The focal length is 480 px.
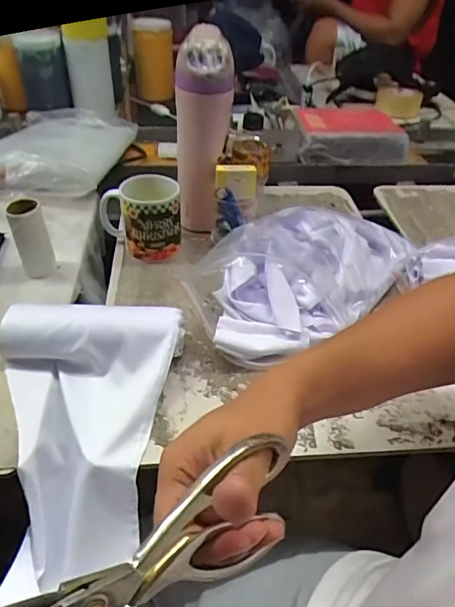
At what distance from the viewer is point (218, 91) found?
62.0cm

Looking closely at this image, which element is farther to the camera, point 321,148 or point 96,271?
point 321,148

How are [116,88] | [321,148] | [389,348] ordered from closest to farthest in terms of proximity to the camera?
[389,348] → [321,148] → [116,88]

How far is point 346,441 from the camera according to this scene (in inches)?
18.54

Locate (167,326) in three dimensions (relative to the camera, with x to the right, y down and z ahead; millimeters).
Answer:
(-65, 25, 517)

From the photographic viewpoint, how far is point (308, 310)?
1.855 ft

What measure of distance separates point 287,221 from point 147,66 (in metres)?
0.906

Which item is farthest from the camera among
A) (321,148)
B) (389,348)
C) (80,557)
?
(321,148)

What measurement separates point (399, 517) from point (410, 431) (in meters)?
0.884

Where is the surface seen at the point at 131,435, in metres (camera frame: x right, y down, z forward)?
(-0.093, 0.128, 0.461)

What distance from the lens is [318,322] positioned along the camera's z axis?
56.6cm

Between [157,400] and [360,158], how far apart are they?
26.33 inches

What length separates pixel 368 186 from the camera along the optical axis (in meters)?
0.942

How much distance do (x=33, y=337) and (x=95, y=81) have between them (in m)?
0.770

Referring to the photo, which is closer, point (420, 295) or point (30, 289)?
point (420, 295)

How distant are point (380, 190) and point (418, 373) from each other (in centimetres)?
59.5

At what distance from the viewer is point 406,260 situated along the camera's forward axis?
65.7 cm

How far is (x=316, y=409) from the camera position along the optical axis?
1.095 feet

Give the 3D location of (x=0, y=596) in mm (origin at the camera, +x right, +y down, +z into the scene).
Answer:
(-207, 267, 434)

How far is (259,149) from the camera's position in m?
0.694

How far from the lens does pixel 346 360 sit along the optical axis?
0.352 meters

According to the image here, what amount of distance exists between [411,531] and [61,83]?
134.9 cm

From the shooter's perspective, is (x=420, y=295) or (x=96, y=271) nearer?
(x=420, y=295)
